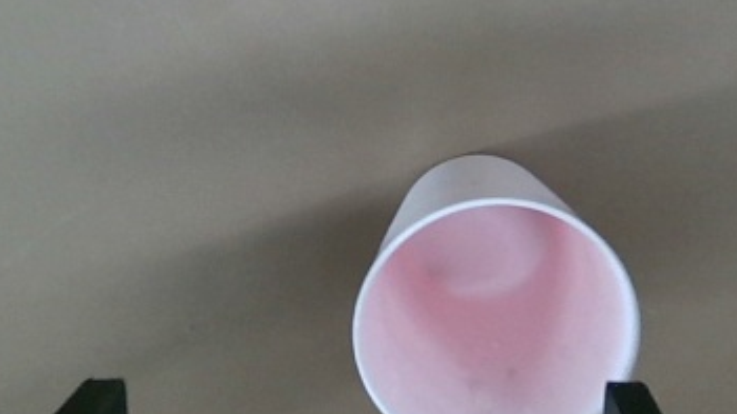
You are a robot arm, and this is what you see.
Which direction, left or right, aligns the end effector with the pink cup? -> right
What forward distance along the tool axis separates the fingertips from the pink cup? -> roughly 126 mm
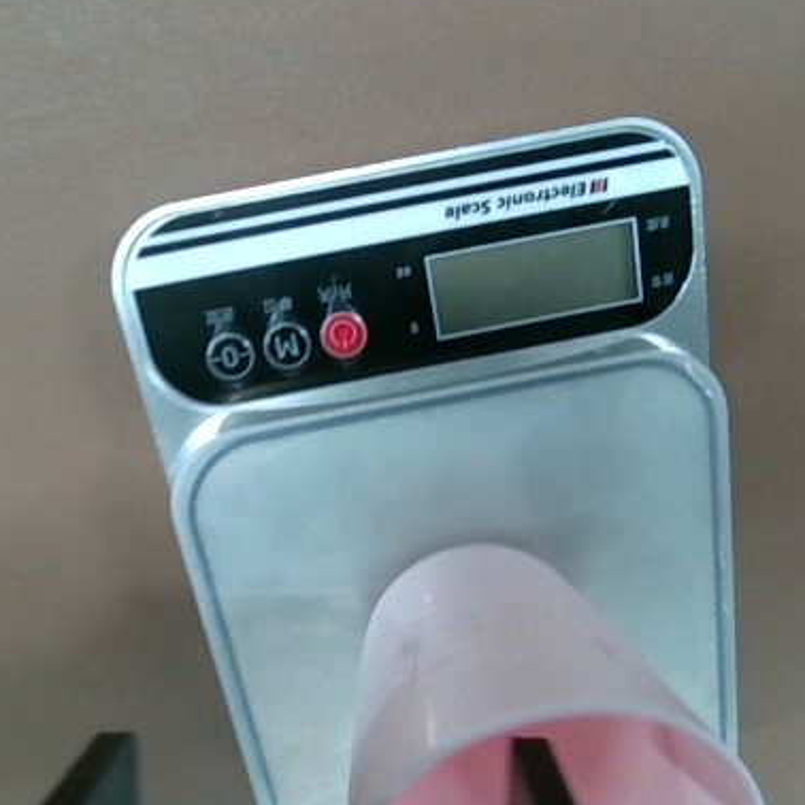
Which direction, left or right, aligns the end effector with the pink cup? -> right
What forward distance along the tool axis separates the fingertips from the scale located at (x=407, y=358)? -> roughly 58 mm
